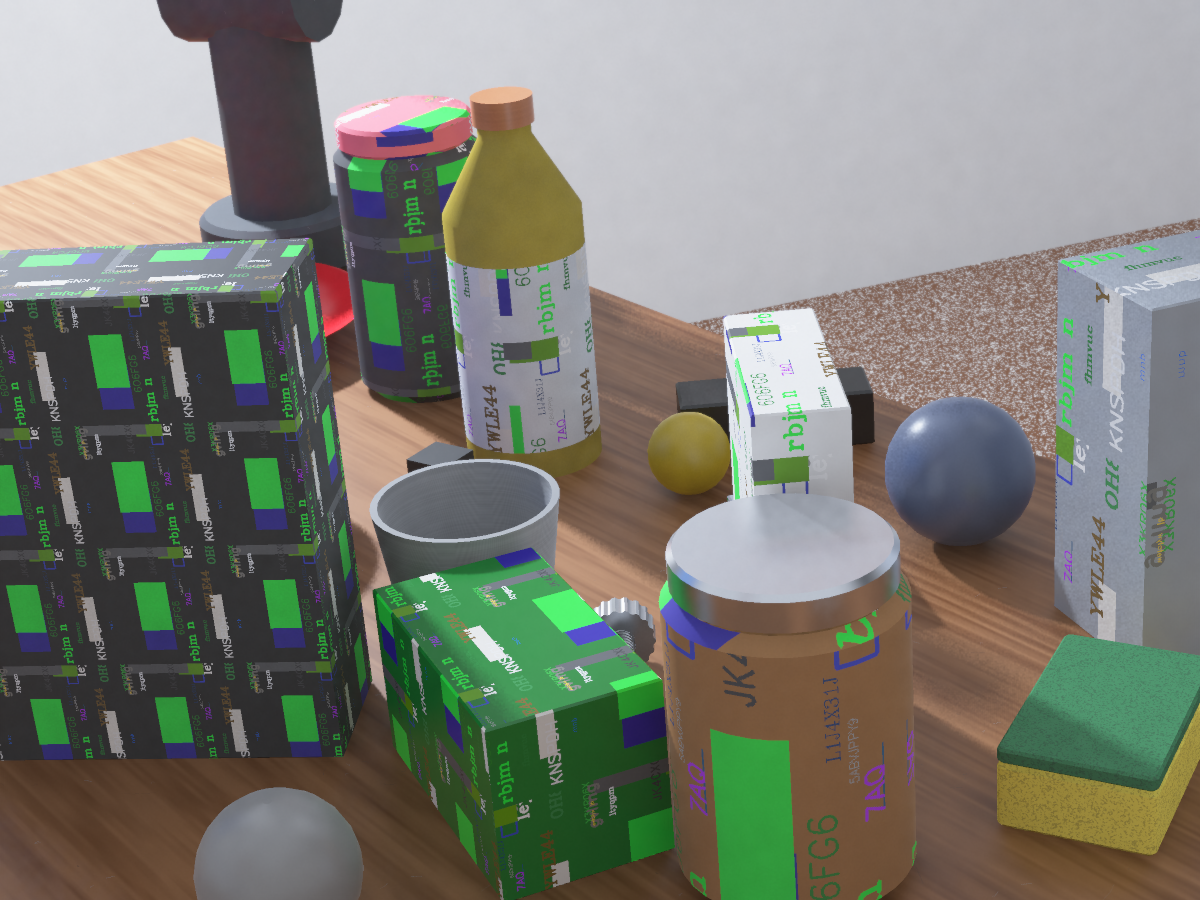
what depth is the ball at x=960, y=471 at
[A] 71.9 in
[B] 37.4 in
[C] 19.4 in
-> B
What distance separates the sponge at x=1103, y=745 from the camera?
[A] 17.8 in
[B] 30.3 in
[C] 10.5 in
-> B
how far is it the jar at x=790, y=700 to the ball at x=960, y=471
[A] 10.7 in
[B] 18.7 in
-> A
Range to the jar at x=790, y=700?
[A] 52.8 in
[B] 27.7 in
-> B
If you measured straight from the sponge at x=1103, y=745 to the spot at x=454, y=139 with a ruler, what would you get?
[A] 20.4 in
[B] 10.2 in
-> A
